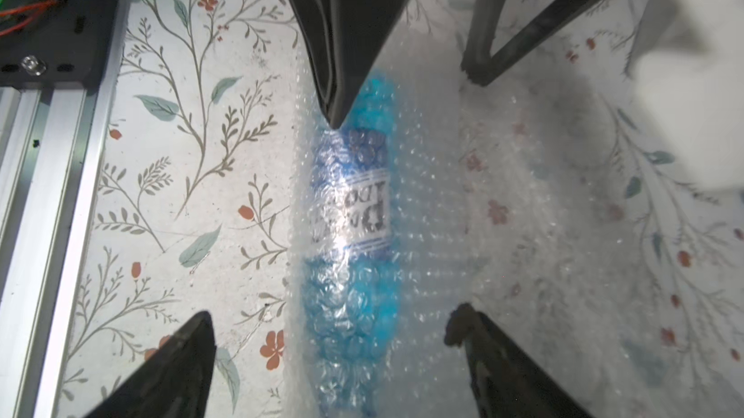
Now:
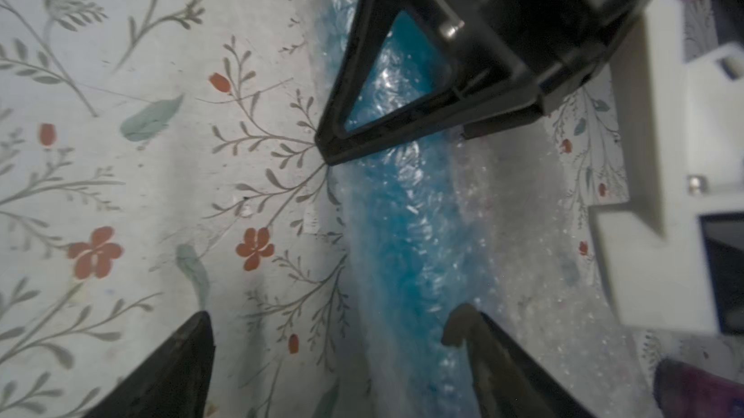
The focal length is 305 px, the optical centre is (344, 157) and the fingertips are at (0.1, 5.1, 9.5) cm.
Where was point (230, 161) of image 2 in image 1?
[254, 274]
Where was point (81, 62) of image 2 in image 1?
[157, 215]
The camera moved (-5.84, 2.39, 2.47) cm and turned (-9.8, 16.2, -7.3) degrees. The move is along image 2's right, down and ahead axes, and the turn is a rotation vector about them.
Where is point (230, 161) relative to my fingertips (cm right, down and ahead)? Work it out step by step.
Match in image 1: (254, 274)
Lens distortion: small
Without the rotation = (254, 274) rotated by (9.8, -16.2, 7.3) degrees = (143, 210)
Parallax in x = 143 - 230 = -87 px
Pixels from centre = 143 - 344 = -201 px
Depth = (focal length * move right - pixels from centre * move ahead) / parallax = (305 * (-5.84) - (-201) * 2.47) / (-87) = (-1781.2 - (-496.47)) / (-87) = -1284.73 / (-87) = 14.8 cm
Right of the camera = (x - centre x) * depth / focal length = (230 - 344) * 14.8 / 305 = -5.5 cm
Down from the camera = (y - centre y) * depth / focal length = (161 - 157) * 14.8 / 305 = 0.2 cm
From the fingertips = (right, down, depth) - fingertips = (-5.5, 0.2, 14.8) - (0.1, 5.1, 9.5) = (-5.6, -4.9, 5.3) cm
Between the fingers? no
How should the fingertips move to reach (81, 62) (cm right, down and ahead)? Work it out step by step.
Match in image 1: (157, 215)
Lens distortion: small
Without the rotation = (157, 215) rotated by (9.8, -16.2, 7.3) degrees = (8, 134)
Parallax in x = 8 - 81 = -73 px
Pixels from centre = 8 - 344 = -336 px
Depth = (focal length * move right - pixels from centre * move ahead) / parallax = (305 * (-5.84) - (-336) * 2.47) / (-73) = (-1781.2 - (-829.92)) / (-73) = -951.28 / (-73) = 13.0 cm
Right of the camera: about -11.2 cm
Down from the camera: about -3.8 cm
From the fingertips = (right, down, depth) - fingertips = (-11.2, -3.8, 13.0) - (0.1, 5.1, 9.5) = (-11.3, -8.9, 3.5) cm
Between the fingers? no
